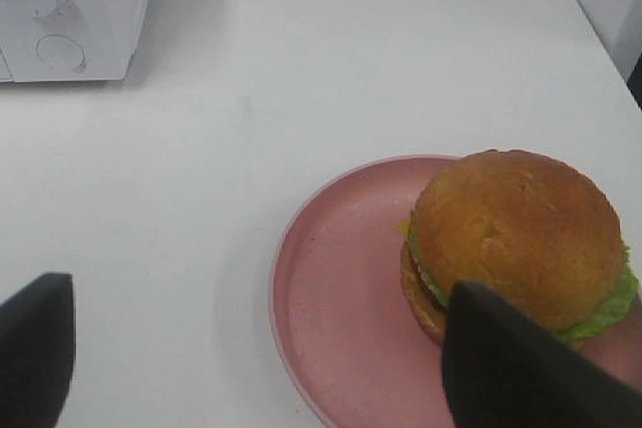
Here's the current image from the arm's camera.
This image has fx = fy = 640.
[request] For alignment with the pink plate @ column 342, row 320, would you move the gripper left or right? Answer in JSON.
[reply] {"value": "right"}
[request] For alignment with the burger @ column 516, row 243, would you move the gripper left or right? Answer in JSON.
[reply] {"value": "right"}
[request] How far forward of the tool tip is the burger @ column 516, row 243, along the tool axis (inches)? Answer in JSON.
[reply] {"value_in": 6.1}
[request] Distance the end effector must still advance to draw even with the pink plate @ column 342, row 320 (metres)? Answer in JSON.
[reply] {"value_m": 0.213}
